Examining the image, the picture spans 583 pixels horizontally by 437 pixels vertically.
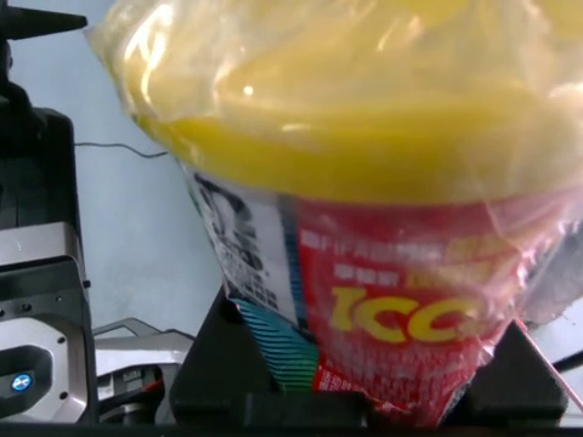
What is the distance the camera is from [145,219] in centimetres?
129.7

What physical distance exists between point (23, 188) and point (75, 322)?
17.8cm

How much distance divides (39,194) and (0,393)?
219 mm

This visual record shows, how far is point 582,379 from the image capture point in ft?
3.508

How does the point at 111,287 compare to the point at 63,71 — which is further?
the point at 63,71

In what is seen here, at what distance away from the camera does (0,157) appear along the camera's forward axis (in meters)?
0.496

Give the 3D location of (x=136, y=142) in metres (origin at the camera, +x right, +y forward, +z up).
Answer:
(-0.555, 1.449, 0.274)

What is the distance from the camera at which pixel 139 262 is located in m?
1.221

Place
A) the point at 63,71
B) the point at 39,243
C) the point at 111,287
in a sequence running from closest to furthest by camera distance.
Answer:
the point at 39,243 → the point at 111,287 → the point at 63,71

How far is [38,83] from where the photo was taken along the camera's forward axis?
1614 mm

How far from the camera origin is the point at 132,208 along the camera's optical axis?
1321 mm

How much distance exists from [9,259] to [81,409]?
0.578 ft

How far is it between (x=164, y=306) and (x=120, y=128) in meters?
0.727

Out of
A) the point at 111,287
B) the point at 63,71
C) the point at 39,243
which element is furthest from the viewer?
the point at 63,71

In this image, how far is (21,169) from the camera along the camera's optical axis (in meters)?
0.498

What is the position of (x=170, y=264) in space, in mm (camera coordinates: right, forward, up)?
(-362, 1213, -137)

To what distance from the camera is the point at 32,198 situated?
480 millimetres

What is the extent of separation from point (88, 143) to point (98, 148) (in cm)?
4.1

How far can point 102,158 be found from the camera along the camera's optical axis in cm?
143.5

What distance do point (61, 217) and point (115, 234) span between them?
0.845 m

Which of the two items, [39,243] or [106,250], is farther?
[106,250]

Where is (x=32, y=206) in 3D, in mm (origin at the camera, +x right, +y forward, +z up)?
(-302, 474, 14)
